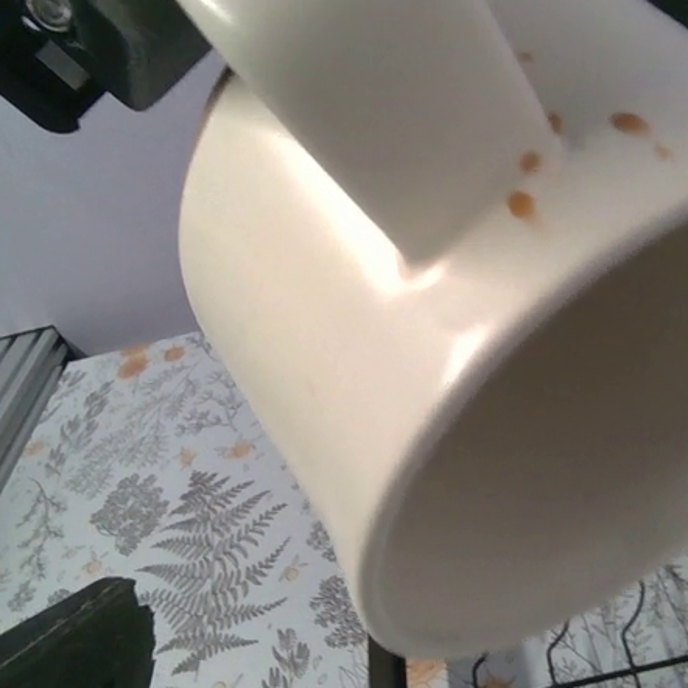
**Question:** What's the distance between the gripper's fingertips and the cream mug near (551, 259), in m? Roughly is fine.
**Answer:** About 0.06 metres straight-line.

